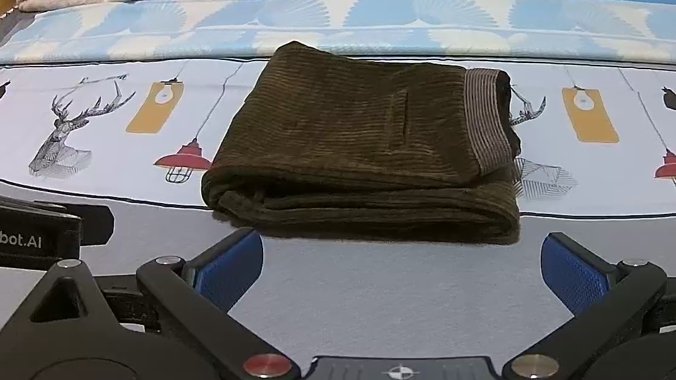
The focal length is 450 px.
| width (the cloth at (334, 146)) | 30.7 centimeters. |
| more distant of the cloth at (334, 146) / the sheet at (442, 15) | The sheet. |
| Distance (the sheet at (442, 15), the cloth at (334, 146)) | 43.8 centimeters. |
